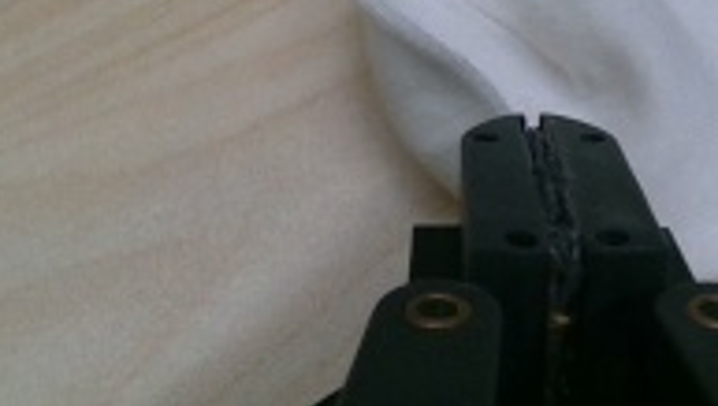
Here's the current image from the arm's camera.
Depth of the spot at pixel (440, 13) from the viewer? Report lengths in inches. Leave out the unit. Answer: 4.1
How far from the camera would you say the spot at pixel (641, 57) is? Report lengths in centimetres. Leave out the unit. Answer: 10.1
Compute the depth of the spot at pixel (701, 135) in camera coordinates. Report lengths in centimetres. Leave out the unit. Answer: 9.8
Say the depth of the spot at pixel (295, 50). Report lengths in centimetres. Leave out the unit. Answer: 12.7
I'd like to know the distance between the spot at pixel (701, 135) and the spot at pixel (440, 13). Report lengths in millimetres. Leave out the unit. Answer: 37
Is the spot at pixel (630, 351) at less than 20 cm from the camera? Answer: Yep
